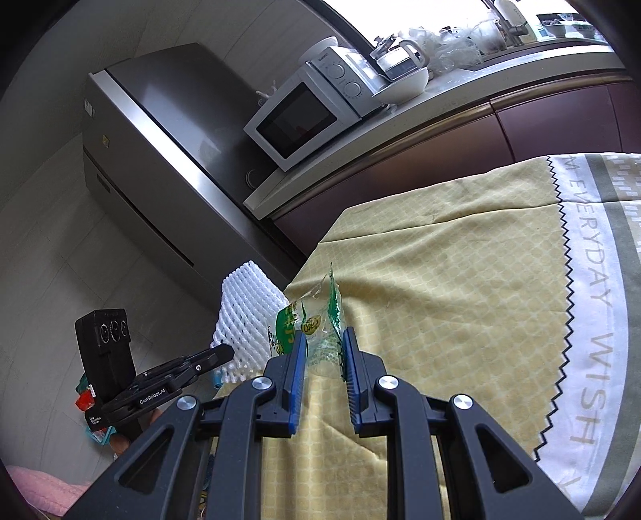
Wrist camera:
Need the farther of the point at [506, 199] and the grey fridge at [160, 160] from the camera.
The grey fridge at [160, 160].
Need the farther of the point at [357, 191] and the point at [487, 97] from the camera.
The point at [357, 191].
Need the farther of the point at [491, 315] and the point at [455, 111] from the camera.
The point at [455, 111].
Need the farther of the point at [431, 376] and the point at [334, 123] from the camera.
The point at [334, 123].
What's the 3D distance the point at [455, 111] to the grey fridge at [160, 160]? I need it in inches.
32.4 inches.
